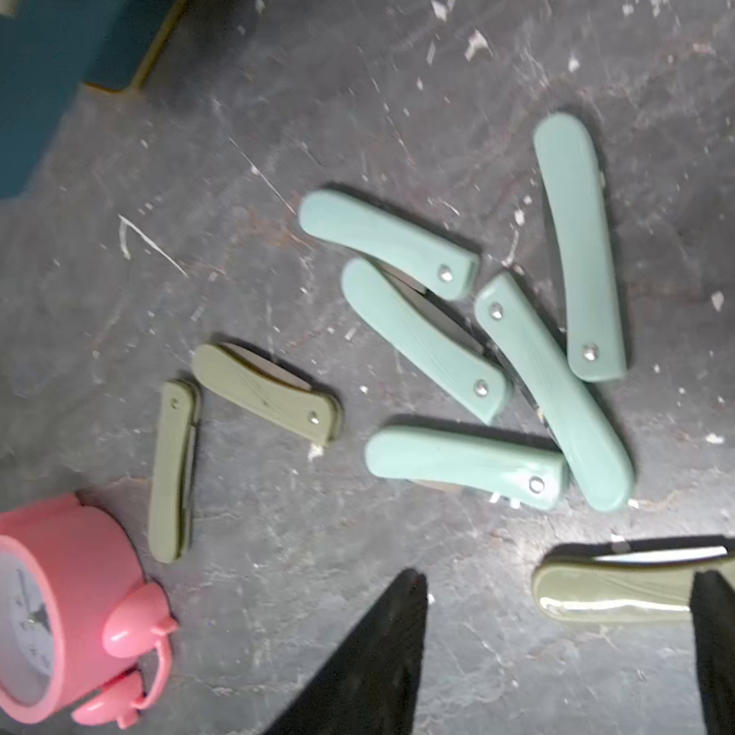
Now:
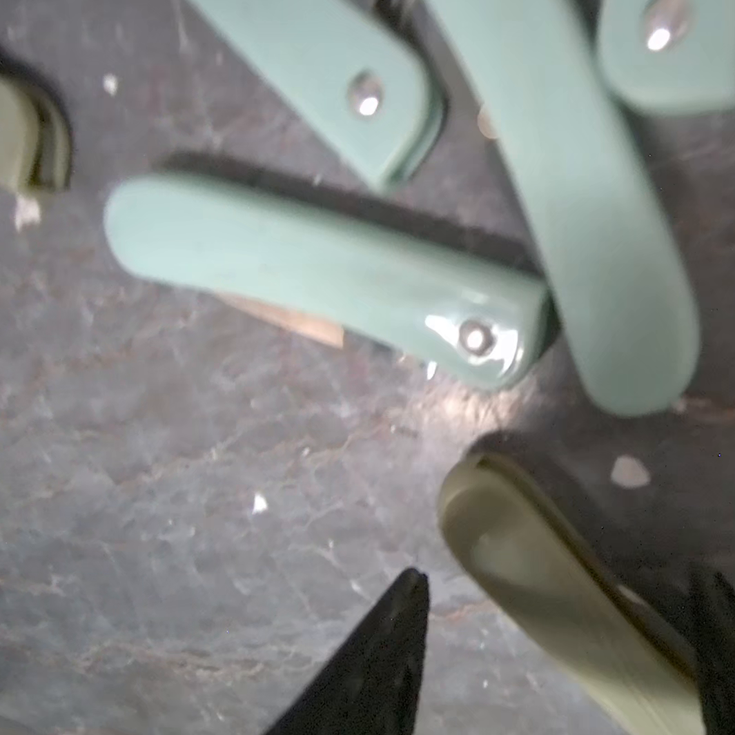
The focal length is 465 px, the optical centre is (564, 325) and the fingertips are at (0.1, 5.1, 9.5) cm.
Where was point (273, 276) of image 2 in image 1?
[441, 467]
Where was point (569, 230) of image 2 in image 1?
[567, 431]
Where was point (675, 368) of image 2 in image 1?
[623, 484]
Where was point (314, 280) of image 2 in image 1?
[460, 467]
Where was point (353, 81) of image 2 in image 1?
[475, 383]
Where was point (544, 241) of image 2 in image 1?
[559, 438]
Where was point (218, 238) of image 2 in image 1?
[416, 453]
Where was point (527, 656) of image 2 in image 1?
[587, 674]
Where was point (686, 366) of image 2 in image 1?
[627, 482]
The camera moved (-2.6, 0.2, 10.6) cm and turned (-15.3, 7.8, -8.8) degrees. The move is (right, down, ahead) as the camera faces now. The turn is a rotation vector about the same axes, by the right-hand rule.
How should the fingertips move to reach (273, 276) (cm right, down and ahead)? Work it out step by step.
Same point in image 1: (441, 467)
Lens distortion: small
With the camera's turn undone = (441, 467) rotated by (15.3, -7.8, 8.8) degrees = (365, 317)
Parallax in x = 365 − 273 = 92 px
Pixels from centre = 365 − 564 = -199 px
Depth = (focal length × move right − pixels from centre × move ahead) ÷ parallax = (465 × (-2.6) − (-199) × 10.6) ÷ 92 = (-1209 − (-2109.4)) ÷ 92 = 900.4 ÷ 92 = 9.8 cm
Right of the camera = (x − centre x) × depth ÷ focal length = (273 − 564) × 9.8 ÷ 465 = -6.1 cm
Down from the camera = (y − centre y) × depth ÷ focal length = (276 − 325) × 9.8 ÷ 465 = -1.0 cm
From the fingertips = (right, down, depth) − fingertips = (-6.1, -1.0, 9.8) − (0.1, 5.1, 9.5) = (-6.2, -6.1, 0.3) cm
Between the fingers? no
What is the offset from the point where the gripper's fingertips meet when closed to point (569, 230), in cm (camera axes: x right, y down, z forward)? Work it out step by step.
Same point in image 1: (567, 431)
Lens distortion: small
With the camera's turn undone = (567, 431) rotated by (15.3, -7.8, 8.8) degrees = (497, 300)
Parallax in x = 497 − 569 = -72 px
Pixels from centre = 497 − 564 = -67 px
Depth = (focal length × move right − pixels from centre × move ahead) ÷ parallax = (465 × (-2.6) − (-67) × 10.6) ÷ (-72) = (-1209 − (-710.2)) ÷ (-72) = -498.8 ÷ (-72) = 6.9 cm
Right of the camera = (x − centre x) × depth ÷ focal length = (569 − 564) × 6.9 ÷ 465 = 0.1 cm
Down from the camera = (y − centre y) × depth ÷ focal length = (230 − 325) × 6.9 ÷ 465 = -1.4 cm
From the fingertips = (right, down, depth) − fingertips = (0.1, -1.4, 6.9) − (0.1, 5.1, 9.5) = (0.0, -6.5, -2.6) cm
Between the fingers? no
